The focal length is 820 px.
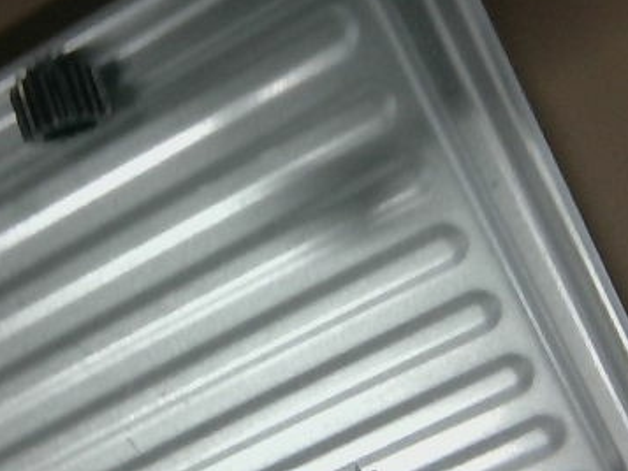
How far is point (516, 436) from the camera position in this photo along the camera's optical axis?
23.2cm

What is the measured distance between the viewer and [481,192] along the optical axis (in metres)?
0.211

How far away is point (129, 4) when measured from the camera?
0.198 m

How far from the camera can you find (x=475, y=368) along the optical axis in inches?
8.90

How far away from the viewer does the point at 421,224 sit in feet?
0.704

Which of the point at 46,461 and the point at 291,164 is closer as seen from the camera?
the point at 291,164

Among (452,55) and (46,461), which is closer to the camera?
(452,55)

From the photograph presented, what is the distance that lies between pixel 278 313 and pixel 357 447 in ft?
0.152

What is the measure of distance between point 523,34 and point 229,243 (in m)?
0.092

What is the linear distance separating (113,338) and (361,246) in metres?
0.073

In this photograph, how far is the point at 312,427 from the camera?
232 mm

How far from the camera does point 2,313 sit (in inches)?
8.75

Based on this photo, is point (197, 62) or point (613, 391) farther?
point (613, 391)

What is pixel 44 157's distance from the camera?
0.693 feet

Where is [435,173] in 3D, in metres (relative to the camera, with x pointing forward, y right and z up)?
(0.211, 0.031, 0.016)

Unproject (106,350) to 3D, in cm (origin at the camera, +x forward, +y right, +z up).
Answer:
(22.6, -5.7, -3.2)

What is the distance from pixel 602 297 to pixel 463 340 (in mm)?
39
